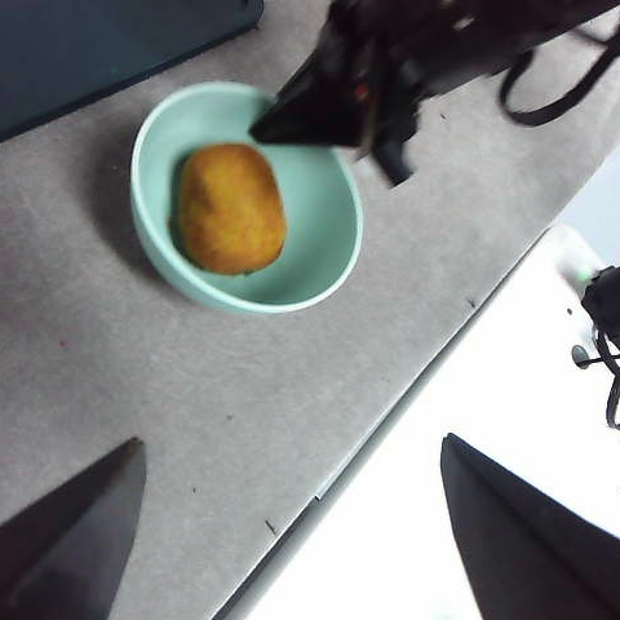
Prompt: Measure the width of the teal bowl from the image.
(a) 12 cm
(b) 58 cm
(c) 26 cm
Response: (a)

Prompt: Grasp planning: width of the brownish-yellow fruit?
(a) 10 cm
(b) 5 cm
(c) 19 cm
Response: (b)

